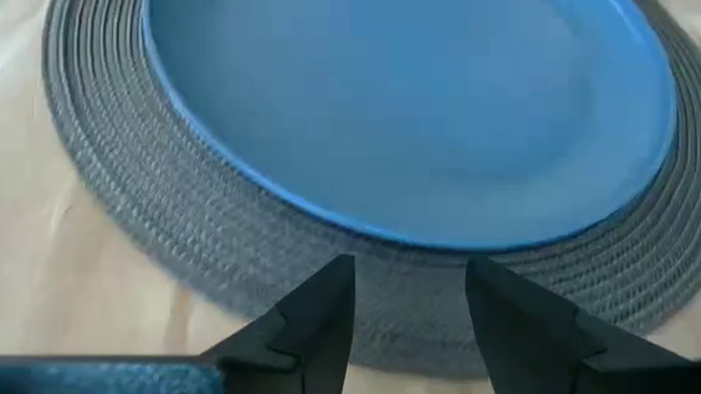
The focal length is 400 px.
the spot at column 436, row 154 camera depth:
190 millimeters
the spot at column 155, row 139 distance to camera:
170 millimeters
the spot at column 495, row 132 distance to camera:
202 millimeters
